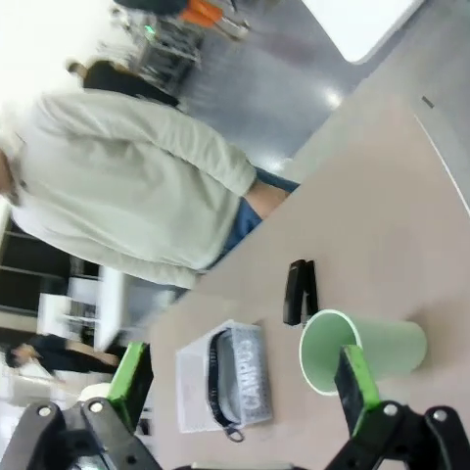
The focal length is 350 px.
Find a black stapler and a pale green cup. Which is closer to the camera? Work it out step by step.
Black stapler: pixel (302, 289), depth ≈ 57.3 cm
Pale green cup: pixel (393, 345), depth ≈ 33.4 cm
Compare the depths: 33.4 < 57.3
Closer: pale green cup
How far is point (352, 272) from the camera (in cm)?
52.6
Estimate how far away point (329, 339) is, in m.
0.39
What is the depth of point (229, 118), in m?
3.09
